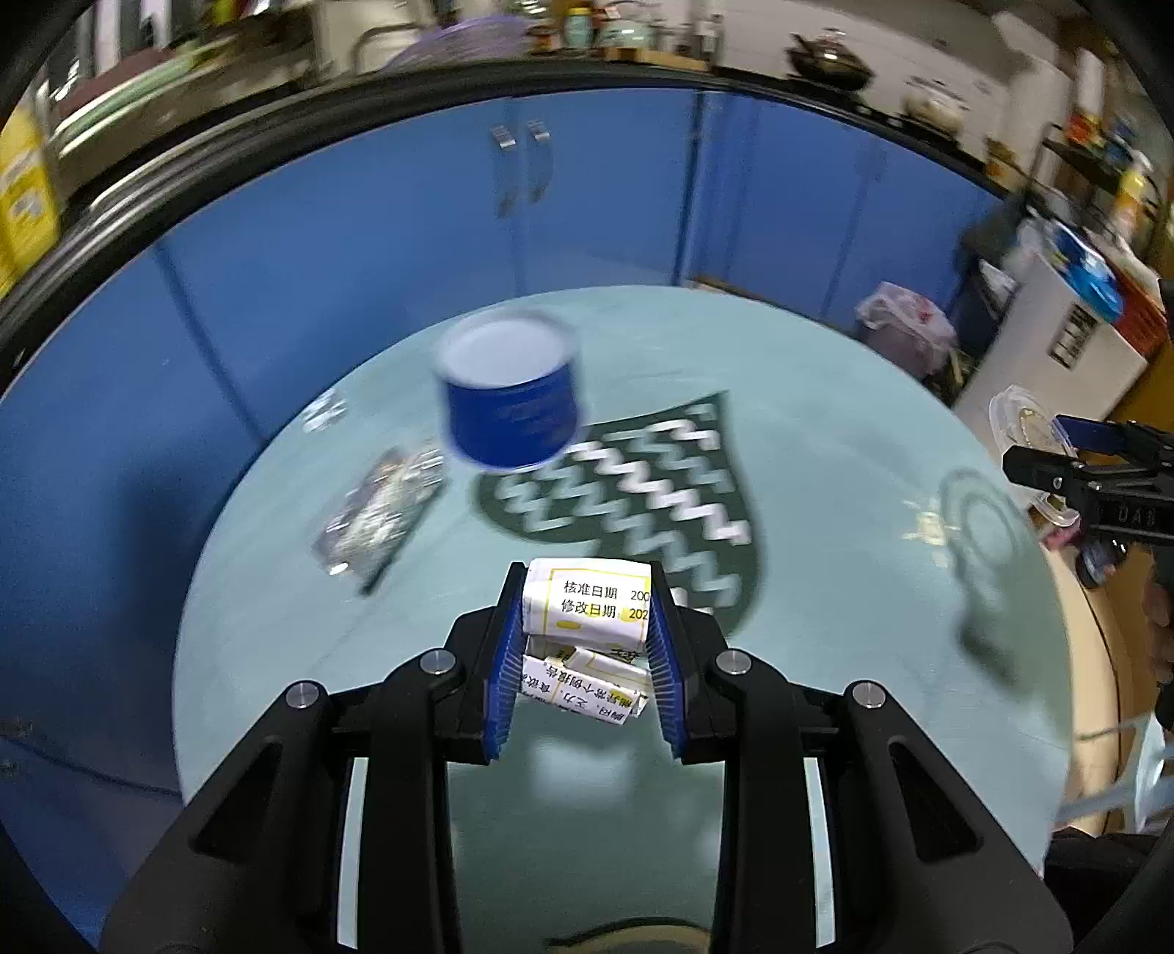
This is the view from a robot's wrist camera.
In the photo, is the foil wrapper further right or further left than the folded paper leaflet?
left
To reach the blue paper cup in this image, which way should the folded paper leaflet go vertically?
up
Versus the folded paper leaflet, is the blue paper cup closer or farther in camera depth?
farther
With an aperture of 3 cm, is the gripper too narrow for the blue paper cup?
yes
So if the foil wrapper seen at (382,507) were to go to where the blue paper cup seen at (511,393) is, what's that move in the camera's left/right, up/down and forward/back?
5.5 cm to the right, 5.1 cm up, 1.8 cm forward
